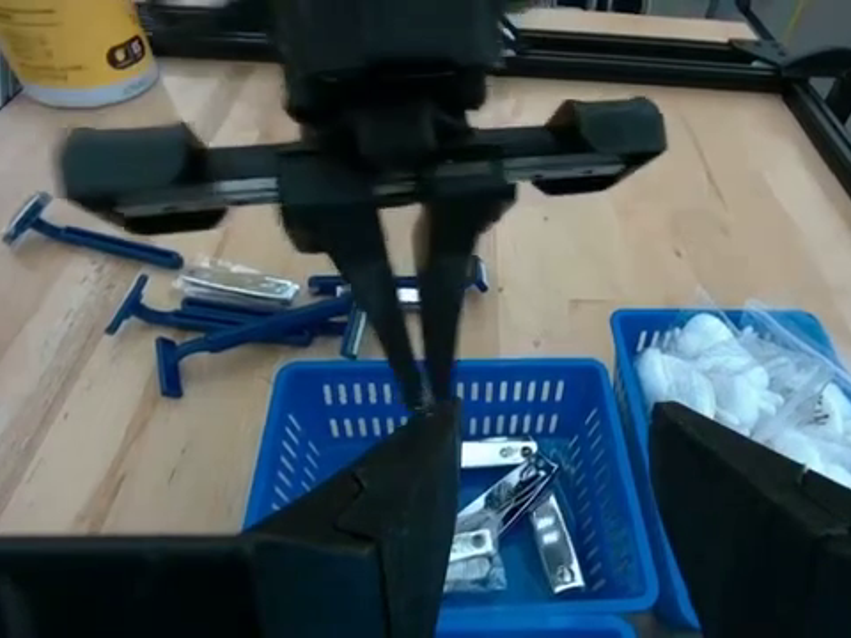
**Question:** What about the blue plastic compartment tray at pixel (x=538, y=397), within 8 cm of the jaw tips? Yes or no?
**Answer:** No

